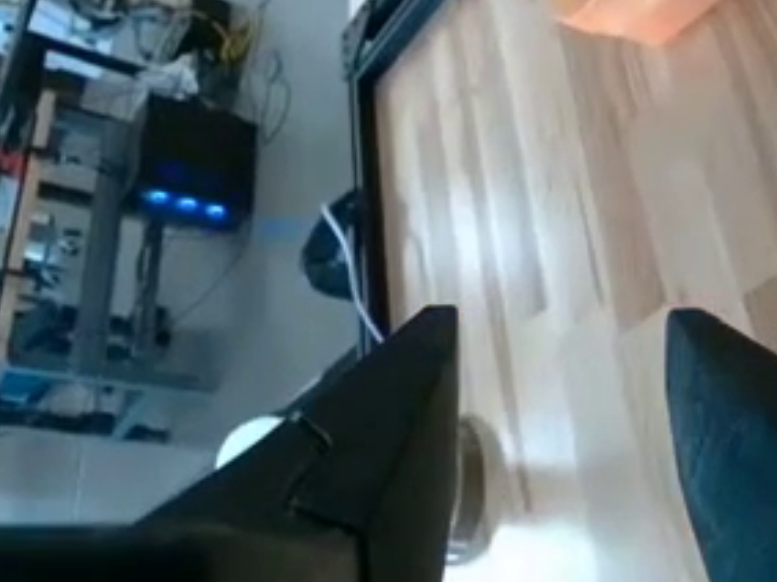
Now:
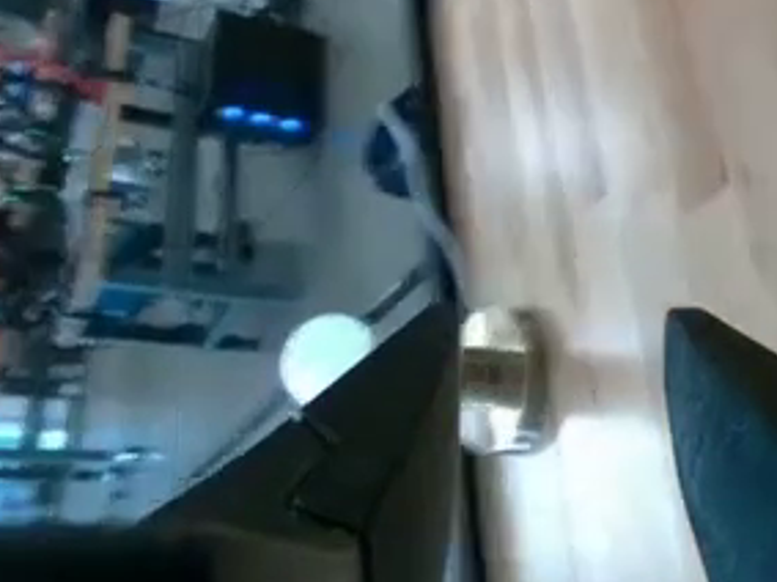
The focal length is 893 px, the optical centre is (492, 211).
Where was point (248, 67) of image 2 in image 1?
[177, 150]
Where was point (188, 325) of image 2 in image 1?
[94, 413]
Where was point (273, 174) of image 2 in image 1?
[196, 260]
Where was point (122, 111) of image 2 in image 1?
[40, 187]
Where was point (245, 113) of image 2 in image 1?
[171, 197]
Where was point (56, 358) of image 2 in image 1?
out of view
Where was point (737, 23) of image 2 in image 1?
[674, 151]
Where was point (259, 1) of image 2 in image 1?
[192, 85]
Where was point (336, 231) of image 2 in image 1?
[257, 320]
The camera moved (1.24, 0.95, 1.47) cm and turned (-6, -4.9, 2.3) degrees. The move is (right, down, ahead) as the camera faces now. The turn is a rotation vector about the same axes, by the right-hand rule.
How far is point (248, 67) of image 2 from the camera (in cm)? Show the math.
Same point in image 1: (177, 150)
Lens distortion: small
Without the rotation = (177, 150) rotated by (6, 4.9, -2.3) degrees = (253, 69)
Parallax in x = 253 - 248 = 5 px, too small to triangulate
Estimated depth ≈ 378.1 cm
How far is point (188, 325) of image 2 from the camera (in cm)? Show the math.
Same point in image 1: (94, 413)
Lens distortion: small
Without the rotation = (94, 413) rotated by (6, 4.9, -2.3) degrees = (195, 325)
Parallax in x = 195 - 188 = 7 px, too small to triangulate
Estimated depth ≈ 411.5 cm
